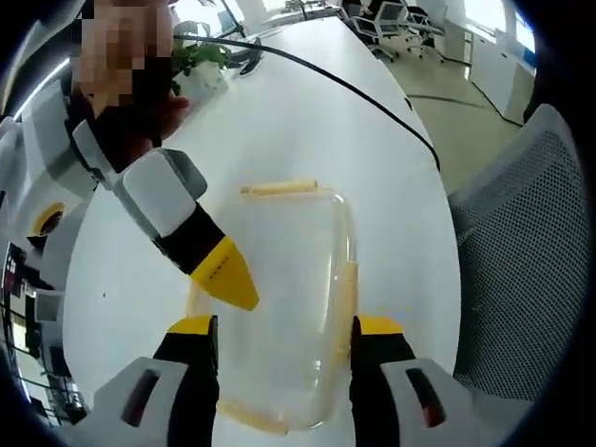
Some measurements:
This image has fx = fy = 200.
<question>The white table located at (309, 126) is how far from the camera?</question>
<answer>29.0 centimetres</answer>
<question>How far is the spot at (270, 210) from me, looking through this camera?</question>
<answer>24.0 centimetres</answer>
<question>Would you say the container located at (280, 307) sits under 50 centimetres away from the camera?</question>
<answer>yep</answer>
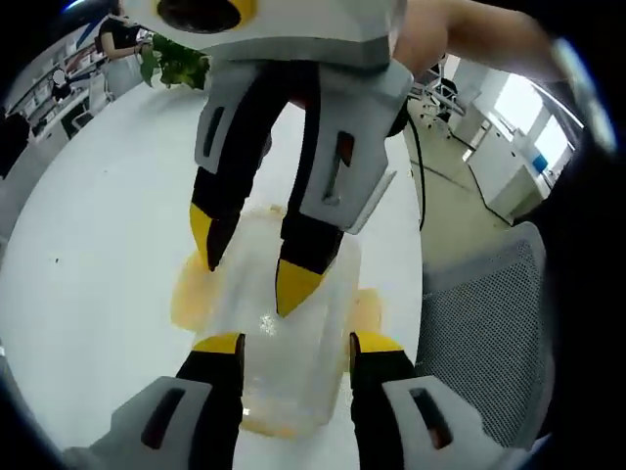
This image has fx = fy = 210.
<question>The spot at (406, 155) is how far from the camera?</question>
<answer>38.9 centimetres</answer>
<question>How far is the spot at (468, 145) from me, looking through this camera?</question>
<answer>237.2 centimetres</answer>
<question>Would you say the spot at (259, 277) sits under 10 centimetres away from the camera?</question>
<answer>nope</answer>
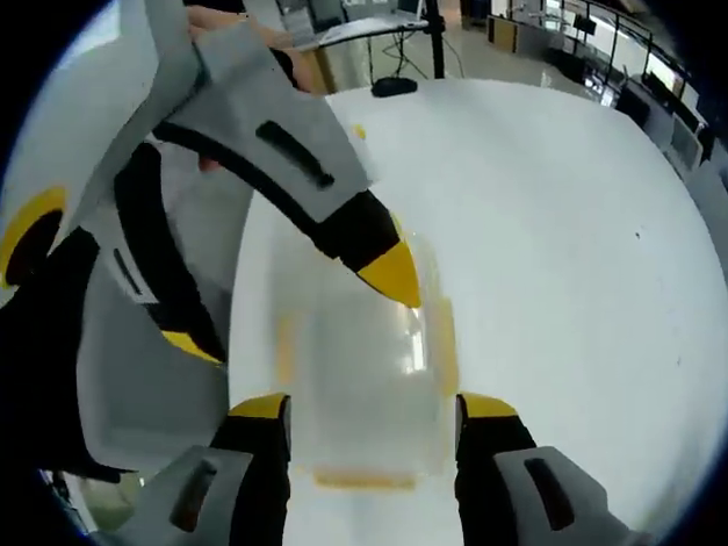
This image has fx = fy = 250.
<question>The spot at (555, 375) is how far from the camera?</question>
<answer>16.5 centimetres</answer>
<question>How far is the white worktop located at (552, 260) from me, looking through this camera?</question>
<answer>21.3 centimetres</answer>
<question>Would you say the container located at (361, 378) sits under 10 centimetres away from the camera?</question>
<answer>nope</answer>
